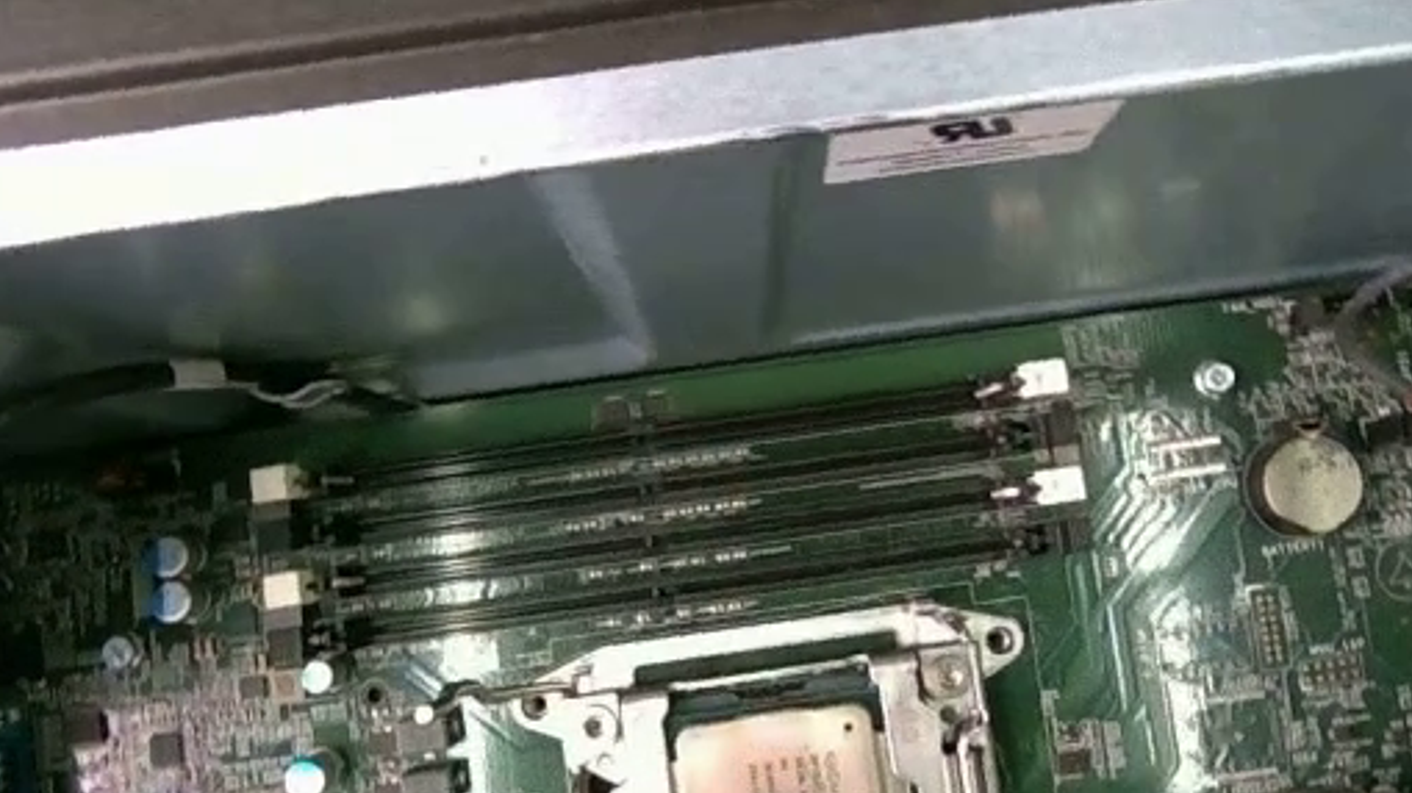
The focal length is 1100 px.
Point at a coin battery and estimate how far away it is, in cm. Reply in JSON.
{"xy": [1305, 481], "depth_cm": 21.8}
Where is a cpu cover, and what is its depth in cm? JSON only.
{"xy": [955, 711], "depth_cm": 21.5}
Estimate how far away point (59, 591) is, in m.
0.22
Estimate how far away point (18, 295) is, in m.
0.14
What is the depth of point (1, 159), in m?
0.08
